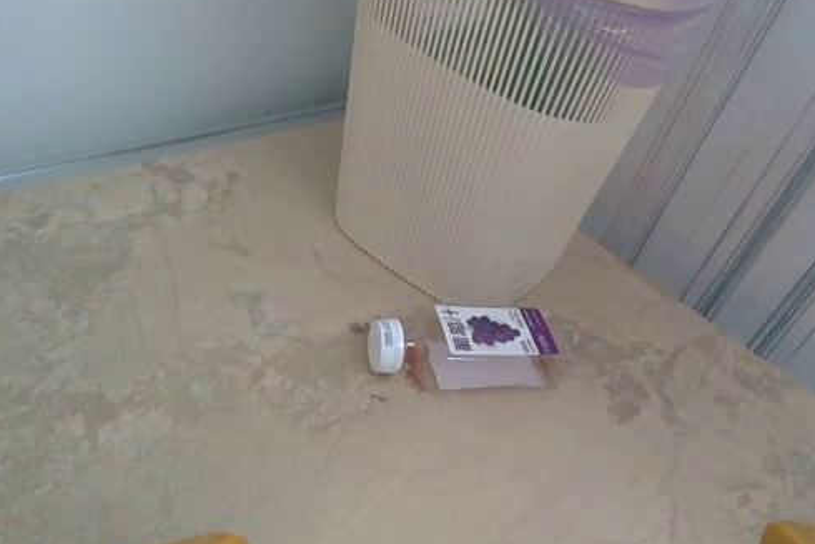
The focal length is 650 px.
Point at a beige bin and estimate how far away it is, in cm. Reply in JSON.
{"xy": [491, 115], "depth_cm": 43.9}
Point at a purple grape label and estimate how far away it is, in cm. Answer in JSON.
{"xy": [536, 321], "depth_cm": 53.0}
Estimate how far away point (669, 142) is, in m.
0.72
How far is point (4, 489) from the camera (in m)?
0.34
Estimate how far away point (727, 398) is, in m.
0.61
